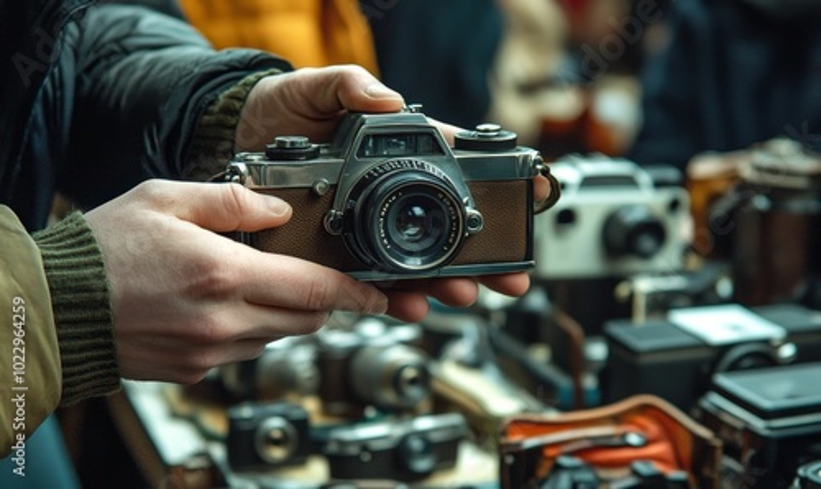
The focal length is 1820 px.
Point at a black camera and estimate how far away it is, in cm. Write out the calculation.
Pixel: (399, 199)
Edge pixels: (225, 179), (554, 196)
Span in the image = sqrt((554 - 225)^2 + (196 - 179)^2) = 329 px
Physical span ≈ 14.3 cm
Depth = focal length * physical span / span in the image = 1820 * 14.3 / 329 = 79.1 cm
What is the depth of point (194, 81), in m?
0.903
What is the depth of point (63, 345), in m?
0.724
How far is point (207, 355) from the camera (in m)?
0.747
